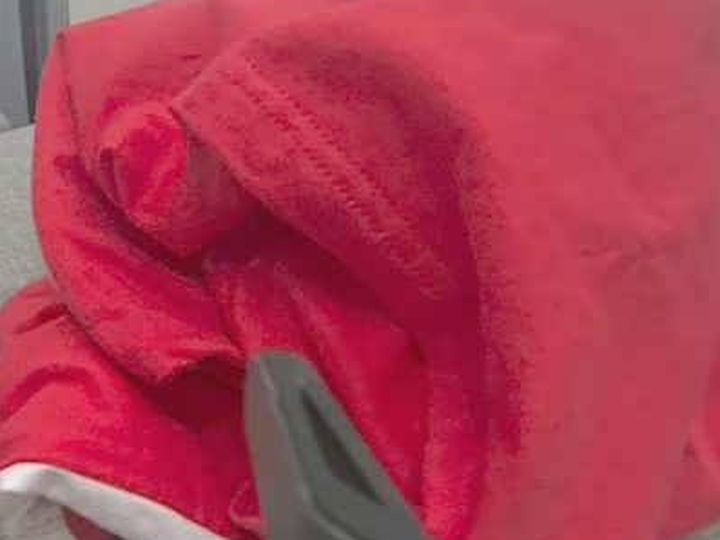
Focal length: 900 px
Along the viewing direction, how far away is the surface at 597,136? Around 0.170 m.
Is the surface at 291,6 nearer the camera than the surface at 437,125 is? No.
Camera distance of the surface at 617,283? Approximately 0.167 m.
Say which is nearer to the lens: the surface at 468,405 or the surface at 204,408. The surface at 468,405 is nearer.
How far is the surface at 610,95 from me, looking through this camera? About 0.175 m from the camera.
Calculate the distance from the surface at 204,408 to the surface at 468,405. About 0.060 m apart.
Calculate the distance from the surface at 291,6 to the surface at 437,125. About 0.060 m.
